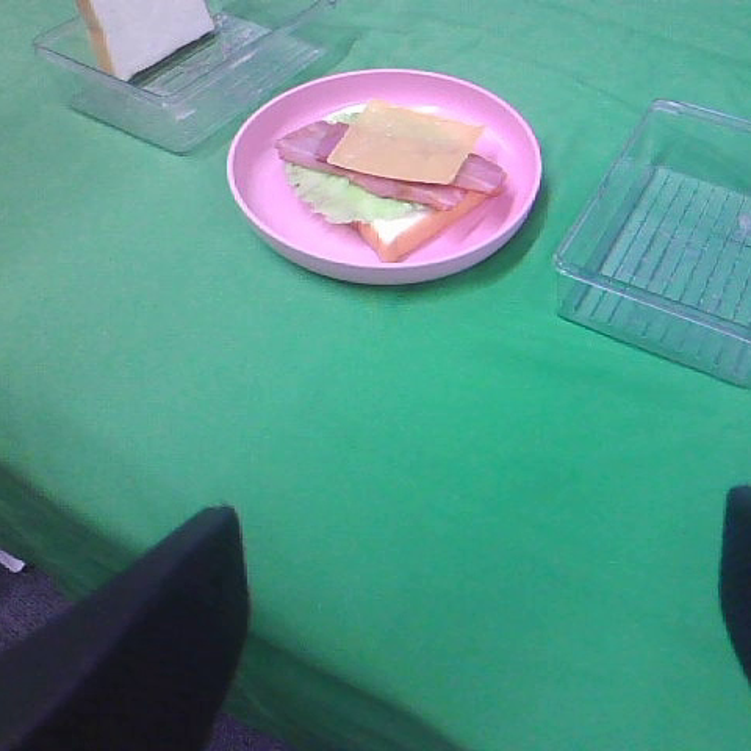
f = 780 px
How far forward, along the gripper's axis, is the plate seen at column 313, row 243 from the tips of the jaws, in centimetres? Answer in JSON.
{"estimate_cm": 38.5}
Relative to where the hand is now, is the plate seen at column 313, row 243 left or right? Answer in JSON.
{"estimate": "left"}
